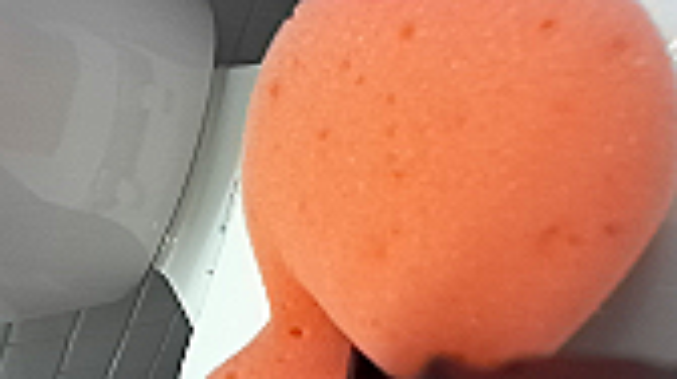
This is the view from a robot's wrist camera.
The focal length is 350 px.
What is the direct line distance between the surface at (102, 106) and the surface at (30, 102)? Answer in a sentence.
The surface at (102, 106) and the surface at (30, 102) are 1.7 in apart.
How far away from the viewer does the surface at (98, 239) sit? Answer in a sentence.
From the look of it, the surface at (98, 239) is 11.8 in from the camera.
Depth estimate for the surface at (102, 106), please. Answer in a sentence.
The estimated depth of the surface at (102, 106) from the camera is 10.3 in.
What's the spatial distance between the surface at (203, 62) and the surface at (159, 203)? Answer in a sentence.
The surface at (159, 203) lies at a distance from the surface at (203, 62) of about 5.1 in.
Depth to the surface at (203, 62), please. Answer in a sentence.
From the viewpoint of this photo, the surface at (203, 62) is 12.0 in away.
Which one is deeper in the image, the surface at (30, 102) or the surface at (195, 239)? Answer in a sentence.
Given the surface at (195, 239) and the surface at (30, 102), the farther one from the lens is the surface at (195, 239).
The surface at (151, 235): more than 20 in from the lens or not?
nope
